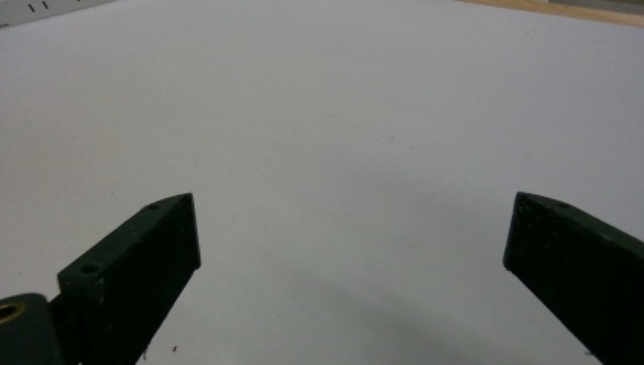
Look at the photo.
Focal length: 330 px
Input: Give the depth of pixel (459,330) relative to the camera.
Output: 5 inches.
Input: Compute the norm of the vector from pixel (277,108) to pixel (518,139).
Output: 6 inches.
Input: Give the depth of pixel (59,43) relative to the camera.
Output: 12 inches.
